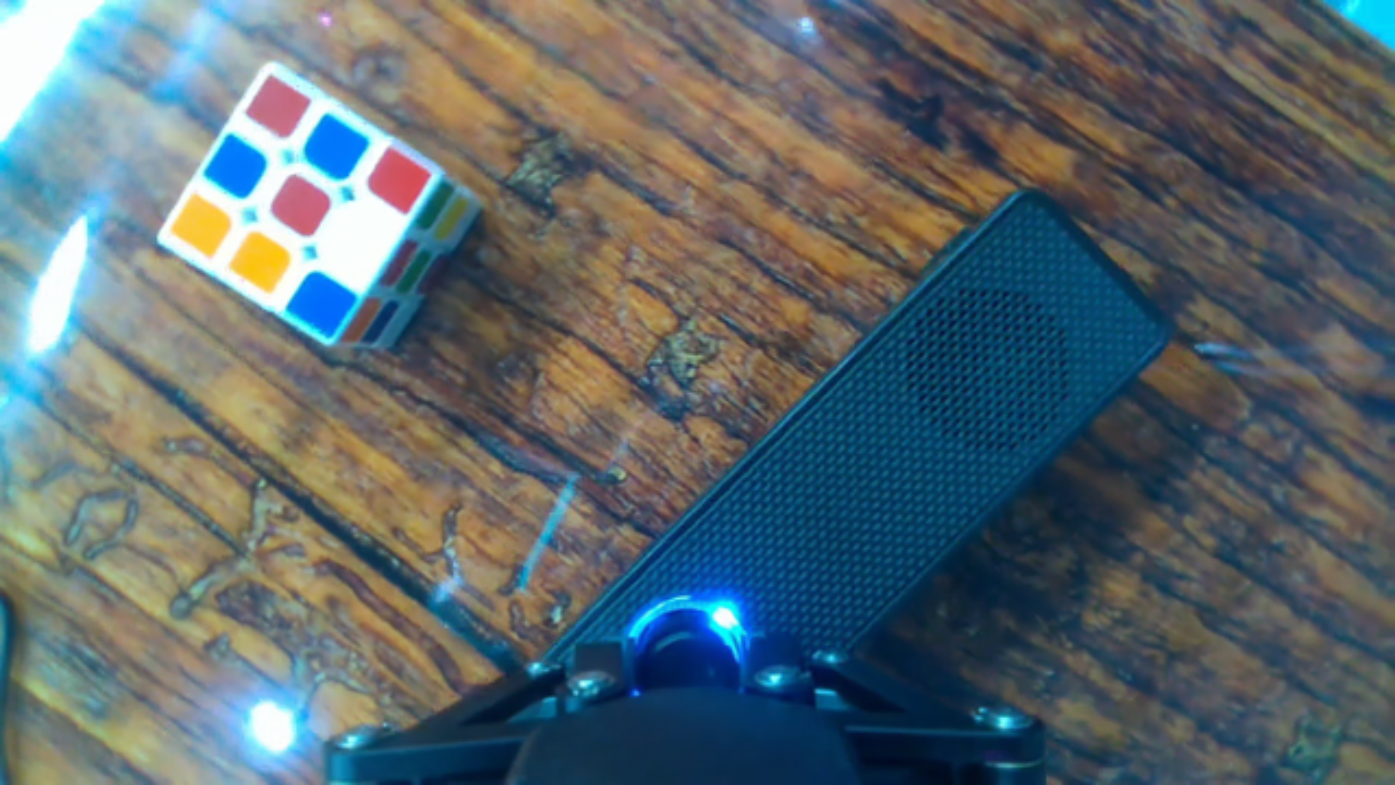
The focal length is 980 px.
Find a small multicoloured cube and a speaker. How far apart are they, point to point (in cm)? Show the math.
Small multicoloured cube: at (321, 219), depth ≈ 26.4 cm
Speaker: at (966, 391), depth ≈ 27.0 cm
Difference across the image ≈ 18.0 cm
Depth difference = 27.0 - 26.4 = 0.6 cm
Distance = √(difference across the image² + depth difference²) = √(18.0² + 0.6²) = 18.0 cm
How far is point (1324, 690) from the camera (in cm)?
32.9
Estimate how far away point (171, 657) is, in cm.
32.4
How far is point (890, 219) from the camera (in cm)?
32.2
